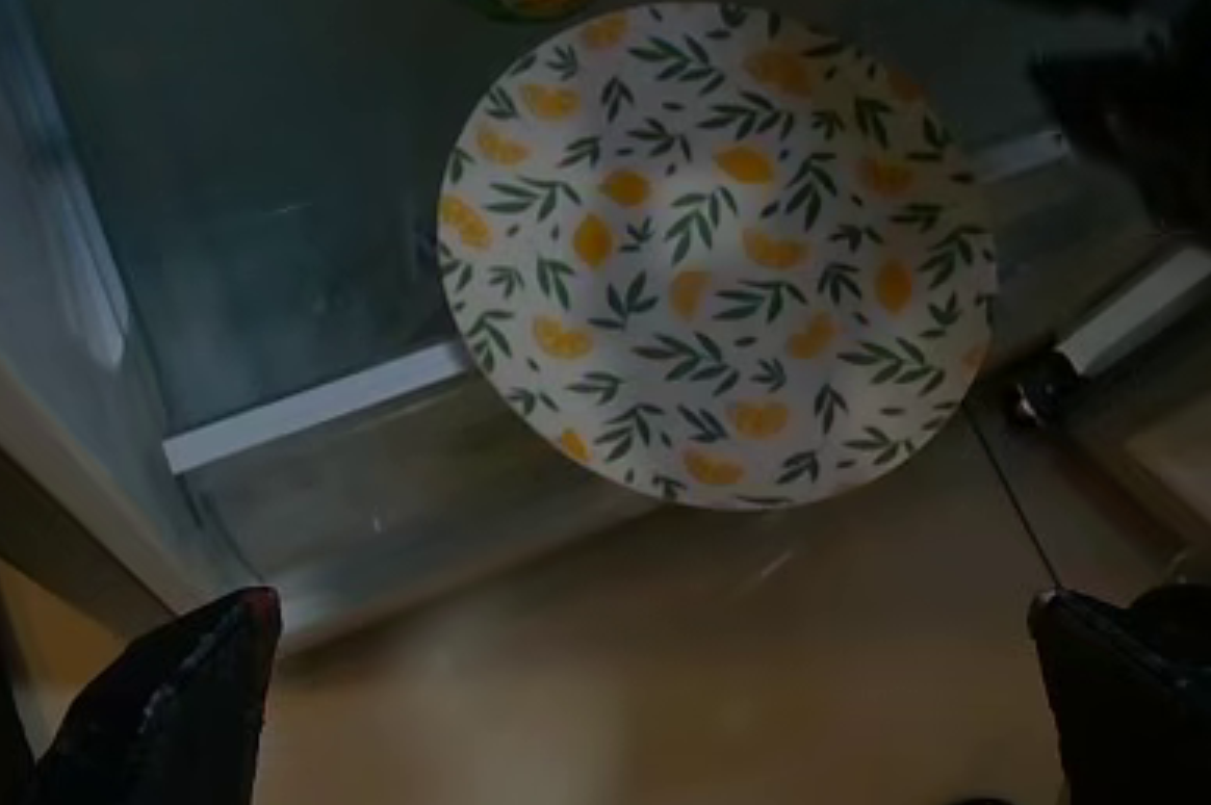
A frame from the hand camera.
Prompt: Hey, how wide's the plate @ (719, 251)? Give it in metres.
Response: About 0.15 m

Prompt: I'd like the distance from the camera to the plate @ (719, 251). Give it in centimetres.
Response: About 33 cm

